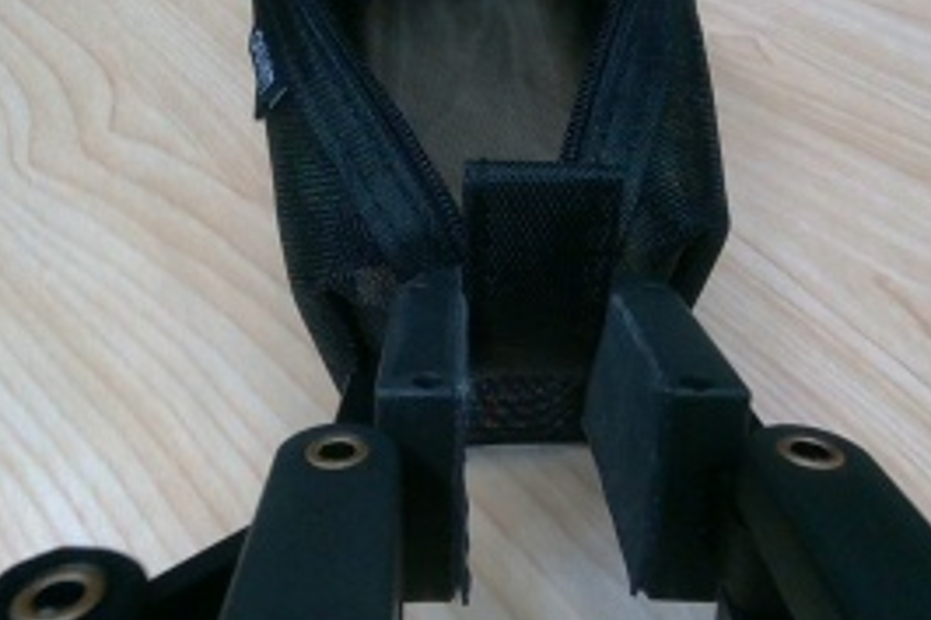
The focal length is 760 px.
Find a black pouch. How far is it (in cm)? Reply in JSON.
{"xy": [488, 96], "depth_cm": 22.5}
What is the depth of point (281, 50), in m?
0.118
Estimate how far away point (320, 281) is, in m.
0.109
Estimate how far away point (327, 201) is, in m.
0.106
